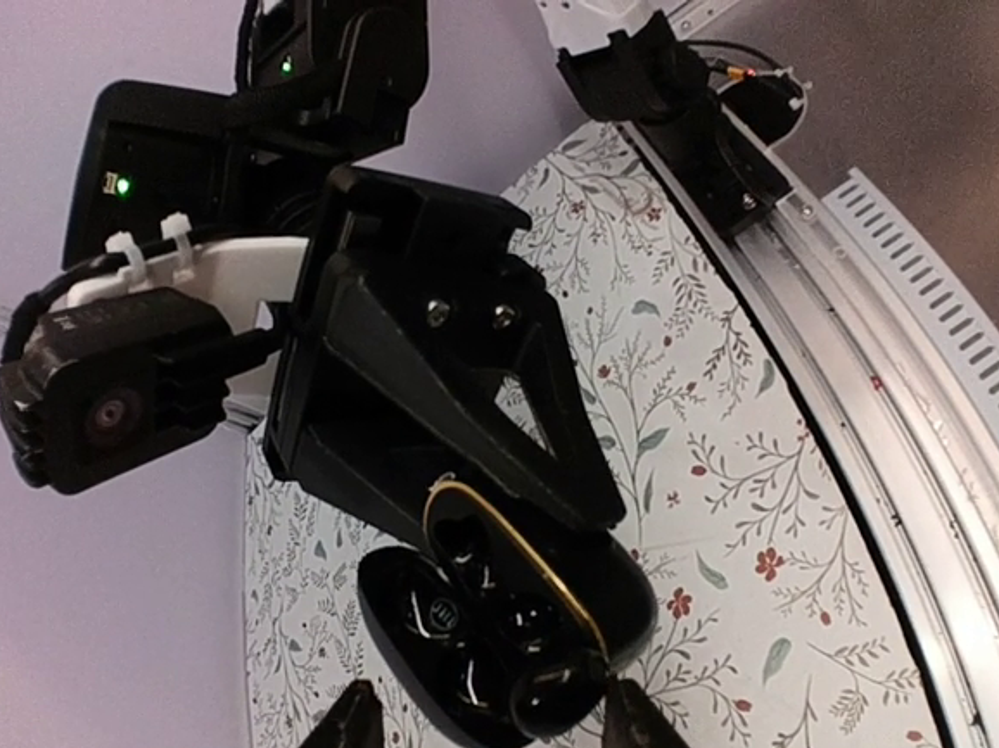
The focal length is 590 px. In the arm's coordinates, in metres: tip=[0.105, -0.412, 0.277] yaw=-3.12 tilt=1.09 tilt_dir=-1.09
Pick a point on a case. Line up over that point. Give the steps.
Case: pixel (453, 631)
Spot straight below the gripper: (499, 704)
Gap right in the image ~ -0.019 m
Gap up in the image ~ 0.015 m
Image right, in the arm's axes = (cos(yaw), sin(yaw)) = (cos(-3.12), sin(-3.12)) = (-1.000, -0.022)
Image up, in the arm's axes = (-sin(yaw), cos(yaw)) = (0.022, -1.000)
Move = gap right * image right + gap up * image up = -0.019 * (-1.000, -0.022) + 0.015 * (0.022, -1.000) = (0.019, -0.015) m
New position = tip + move = (0.105, -0.412) + (0.019, -0.015) = (0.124, -0.427) m
Length of the move = sqrt(0.019**2 + (-0.015)**2) = 0.024 m
Lined up already (within 0.02 m)? 0.024 >= 0.02, so no
